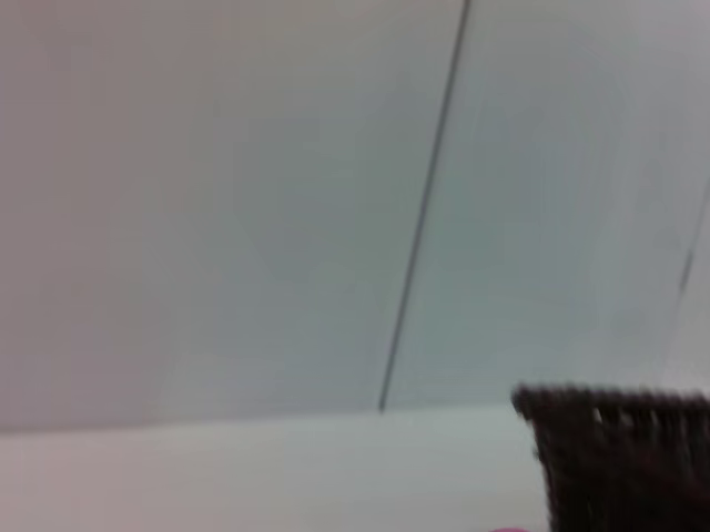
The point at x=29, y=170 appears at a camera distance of 42.6 centimeters.
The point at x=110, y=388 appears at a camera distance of 49.5 centimeters.
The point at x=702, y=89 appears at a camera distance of 65.8 centimeters.
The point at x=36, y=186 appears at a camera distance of 43.0 centimeters.
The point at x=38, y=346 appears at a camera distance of 46.3 centimeters.
